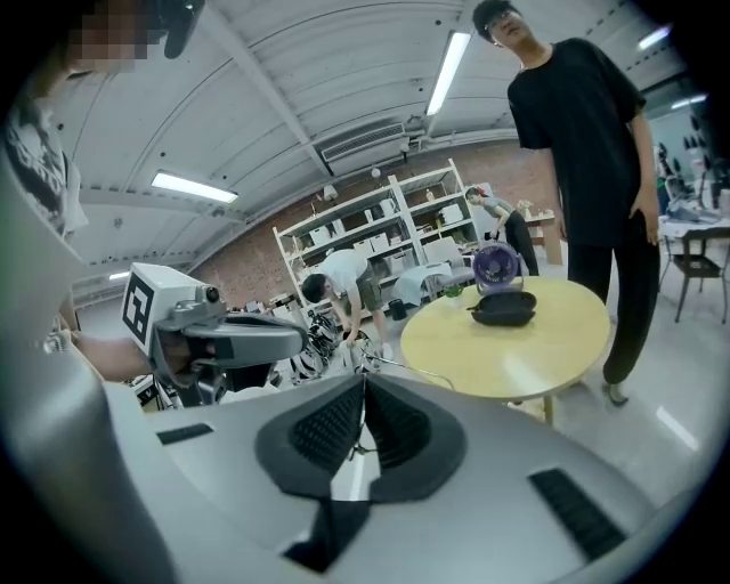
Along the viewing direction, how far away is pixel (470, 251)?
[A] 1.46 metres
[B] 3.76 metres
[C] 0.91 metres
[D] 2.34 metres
[D] 2.34 metres
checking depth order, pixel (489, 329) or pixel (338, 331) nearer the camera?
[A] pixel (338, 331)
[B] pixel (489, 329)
[B] pixel (489, 329)
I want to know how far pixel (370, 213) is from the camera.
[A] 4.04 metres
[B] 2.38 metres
[B] 2.38 metres
